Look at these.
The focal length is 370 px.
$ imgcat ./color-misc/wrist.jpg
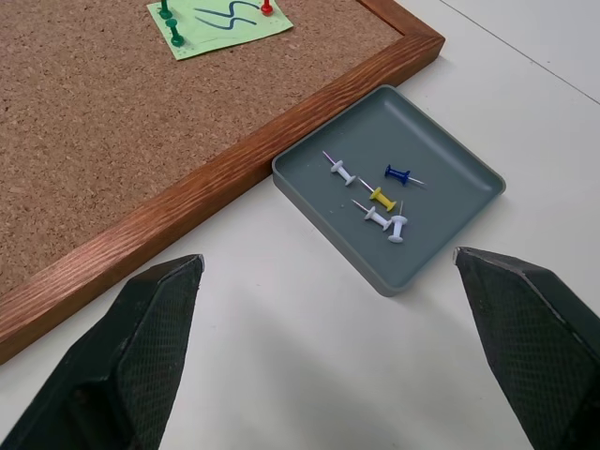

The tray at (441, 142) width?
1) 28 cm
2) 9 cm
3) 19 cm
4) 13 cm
2)
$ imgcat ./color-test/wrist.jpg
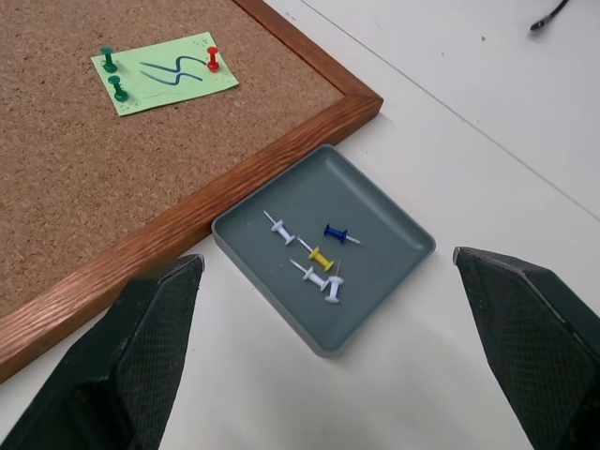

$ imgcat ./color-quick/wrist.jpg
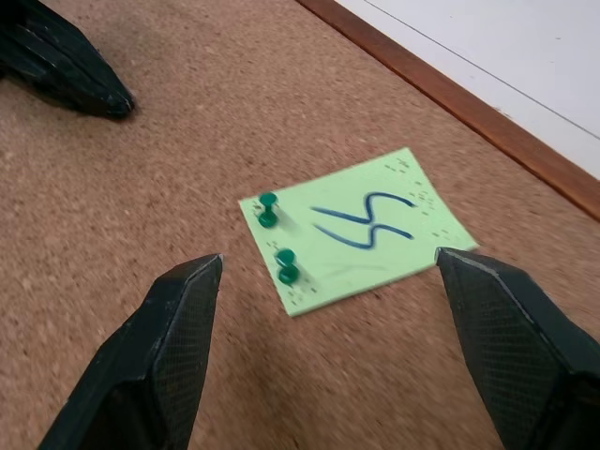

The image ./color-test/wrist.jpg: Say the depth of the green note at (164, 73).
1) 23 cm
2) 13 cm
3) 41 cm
1)
